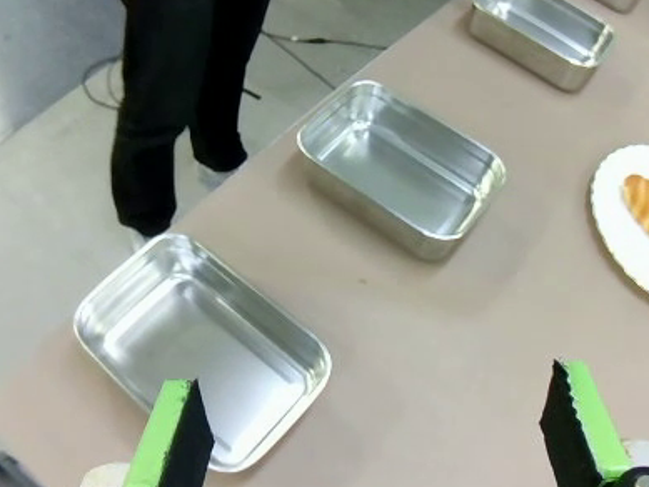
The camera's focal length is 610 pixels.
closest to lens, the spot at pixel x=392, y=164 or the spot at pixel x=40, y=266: spot at pixel x=392, y=164
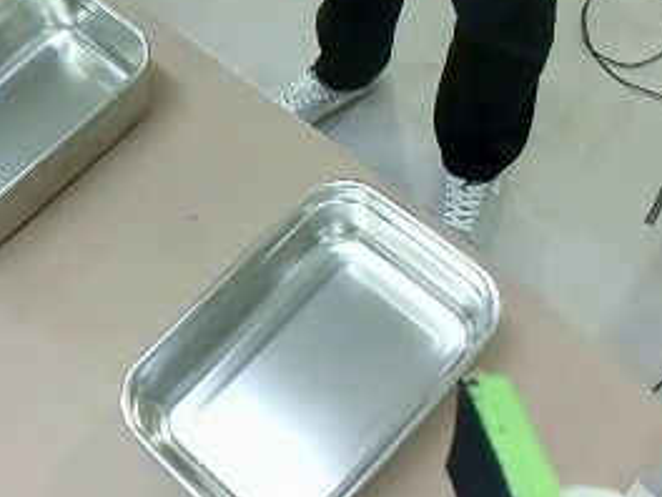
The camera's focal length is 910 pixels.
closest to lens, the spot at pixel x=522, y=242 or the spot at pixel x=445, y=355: spot at pixel x=445, y=355
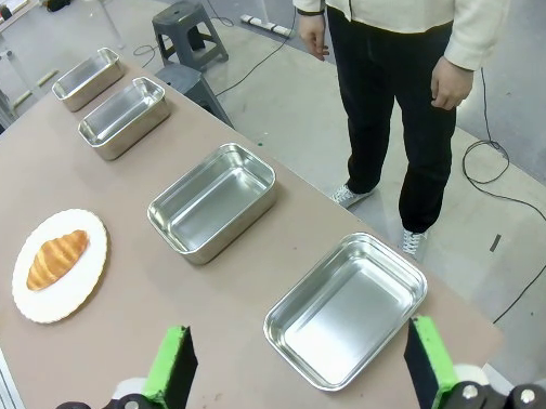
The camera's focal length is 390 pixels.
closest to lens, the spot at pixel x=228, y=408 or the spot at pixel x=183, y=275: spot at pixel x=228, y=408
